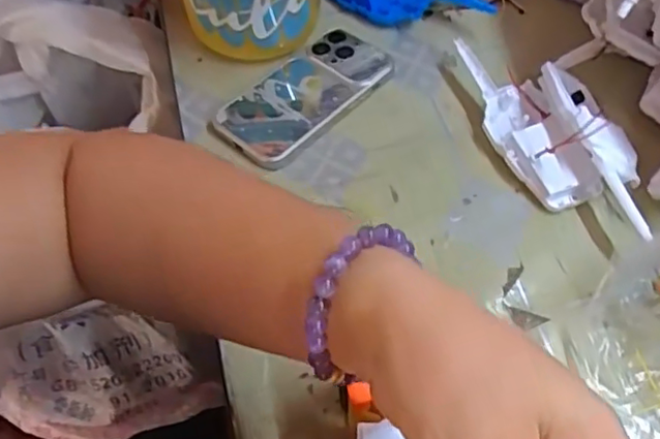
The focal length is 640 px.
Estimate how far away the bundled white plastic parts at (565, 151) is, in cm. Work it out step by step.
Endpoints: (455, 40), (650, 239)
Actual size ≈ 20.6 cm
Size in pixels = √((650 − 455)² + (239 − 40)²) = 279 px
Depth = focal length × actual size / size in pixels = 640 × 20.6 / 279 = 47.3 cm
